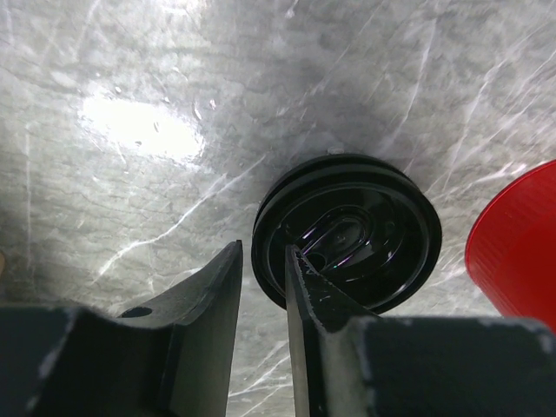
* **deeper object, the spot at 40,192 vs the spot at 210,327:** spot at 40,192
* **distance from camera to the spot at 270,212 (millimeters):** 152
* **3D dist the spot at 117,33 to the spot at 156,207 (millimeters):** 82
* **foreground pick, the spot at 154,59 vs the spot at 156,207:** spot at 154,59
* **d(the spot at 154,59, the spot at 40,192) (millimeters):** 91
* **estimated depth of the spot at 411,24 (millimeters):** 144
